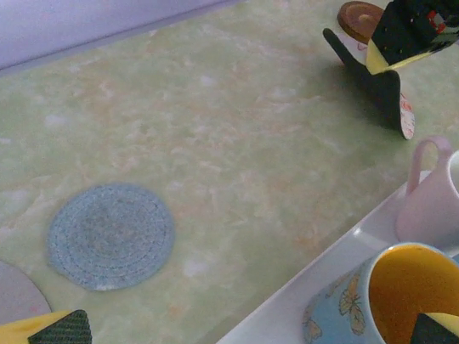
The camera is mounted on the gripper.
Q: In the photo, does the grey-blue round coaster at 110,238 lie right or left of the pink handle?
A: left
Q: As the frame is displayed, does the grey-blue round coaster at 110,238 sit down or up from the pink handle?
A: down
Q: Does a forward move of 5 inches take the gripper's fingertips past the grey-blue round coaster at 110,238? Reply YES or NO.
A: NO
